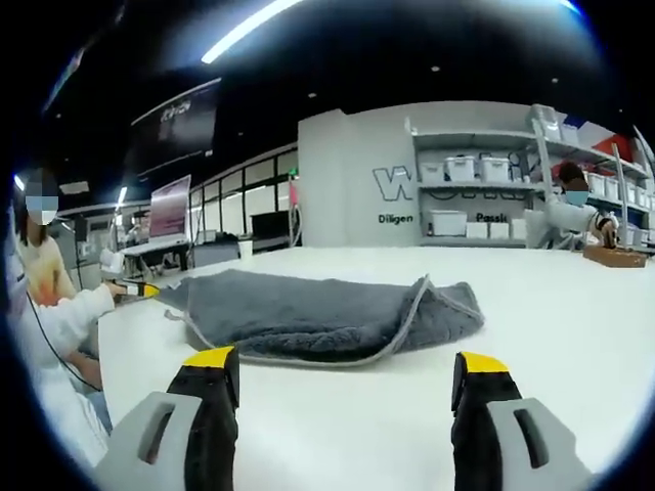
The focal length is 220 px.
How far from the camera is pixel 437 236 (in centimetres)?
214.3

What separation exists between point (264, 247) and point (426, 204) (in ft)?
7.33

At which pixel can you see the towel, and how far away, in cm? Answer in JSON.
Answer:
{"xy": [317, 312], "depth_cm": 32.6}

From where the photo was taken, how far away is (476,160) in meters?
2.13

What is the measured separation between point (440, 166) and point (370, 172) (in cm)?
104.0

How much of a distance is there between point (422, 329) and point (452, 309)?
0.181 ft

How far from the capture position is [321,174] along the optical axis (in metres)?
2.94

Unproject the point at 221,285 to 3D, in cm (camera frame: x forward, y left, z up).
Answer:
(48.8, 29.8, -7.9)

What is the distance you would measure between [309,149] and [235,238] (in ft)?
5.54

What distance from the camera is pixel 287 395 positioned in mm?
155

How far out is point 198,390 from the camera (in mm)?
67

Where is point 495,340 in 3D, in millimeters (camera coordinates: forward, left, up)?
(198, -190, -104)

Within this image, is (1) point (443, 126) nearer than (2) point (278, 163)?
Yes

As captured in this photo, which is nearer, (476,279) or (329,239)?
(476,279)

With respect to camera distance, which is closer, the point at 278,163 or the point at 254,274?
the point at 254,274

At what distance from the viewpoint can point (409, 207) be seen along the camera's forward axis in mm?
2644

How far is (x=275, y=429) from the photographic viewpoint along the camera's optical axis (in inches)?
4.55

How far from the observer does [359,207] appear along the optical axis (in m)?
2.91
